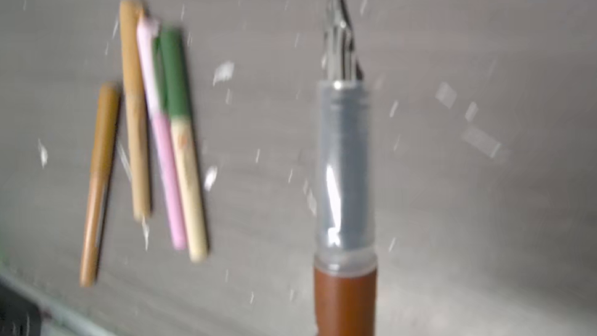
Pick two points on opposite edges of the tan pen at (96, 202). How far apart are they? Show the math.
Real size ≈ 13.9 cm
Edges: (87, 286), (111, 84)
Size in the image = √((111 - 87)² + (286 - 84)²) = 203 px
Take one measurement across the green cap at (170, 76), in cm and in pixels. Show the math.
Real size ≈ 5.4 cm
Edges: (165, 27), (176, 118)
Size in the image = √((176 - 165)² + (118 - 27)²) = 92 px
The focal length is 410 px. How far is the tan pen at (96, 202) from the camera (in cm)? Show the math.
Distance = focal length × real size / size in the image = 410 × 13.9 / 203 = 28.1 cm
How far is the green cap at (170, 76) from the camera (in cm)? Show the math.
Distance = focal length × real size / size in the image = 410 × 5.4 / 92 = 24.1 cm
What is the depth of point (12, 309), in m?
0.345
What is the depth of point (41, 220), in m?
0.346
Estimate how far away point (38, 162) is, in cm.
34.9
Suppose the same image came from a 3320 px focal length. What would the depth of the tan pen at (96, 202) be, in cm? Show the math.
Distance = focal length × real size / size in the image = 3320 × 13.9 / 203 = 227.3 cm
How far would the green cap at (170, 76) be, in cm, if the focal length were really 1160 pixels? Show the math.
Distance = focal length × real size / size in the image = 1160 × 5.4 / 92 = 68.1 cm
